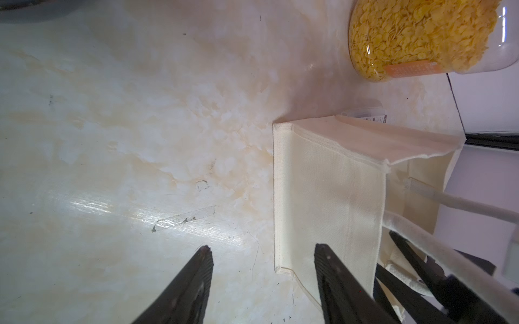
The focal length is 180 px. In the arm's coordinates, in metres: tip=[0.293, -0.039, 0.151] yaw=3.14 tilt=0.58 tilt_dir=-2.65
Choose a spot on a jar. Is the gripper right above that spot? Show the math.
Jar: at (408, 37)
Going straight down, the gripper lands at: (202, 179)
Error right in the image ≈ 0.237 m
Error up in the image ≈ 0.154 m
Image right, in the arm's axes = (cos(yaw), sin(yaw)) = (cos(3.14), sin(3.14)) = (-1.000, 0.002)
Image up, in the arm's axes = (-sin(yaw), cos(yaw)) = (-0.002, -1.000)
Move = error right * image right + error up * image up = 0.237 * (-1.000, 0.002) + 0.154 * (-0.002, -1.000) = (-0.237, -0.154) m
Target = tip + move = (0.293, -0.039) + (-0.237, -0.154) = (0.056, -0.193) m
Distance to move = sqrt((-0.237)^2 + (-0.154)^2) = 0.283 m
Lined up (within 0.02 m)? 0.283 >= 0.02, so no
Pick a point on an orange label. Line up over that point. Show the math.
Orange label: at (419, 68)
Going straight down, the gripper lands at: (202, 179)
Error right in the image ≈ 0.270 m
Error up in the image ≈ 0.124 m
Image right, in the arm's axes = (cos(yaw), sin(yaw)) = (cos(3.14), sin(3.14)) = (-1.000, 0.002)
Image up, in the arm's axes = (-sin(yaw), cos(yaw)) = (-0.002, -1.000)
Move = error right * image right + error up * image up = 0.270 * (-1.000, 0.002) + 0.124 * (-0.002, -1.000) = (-0.270, -0.123) m
Target = tip + move = (0.293, -0.039) + (-0.270, -0.123) = (0.023, -0.162) m
Distance to move = sqrt((-0.270)^2 + (-0.123)^2) = 0.297 m
Lined up before the move (within 0.02 m)? 0.297 >= 0.02, so no
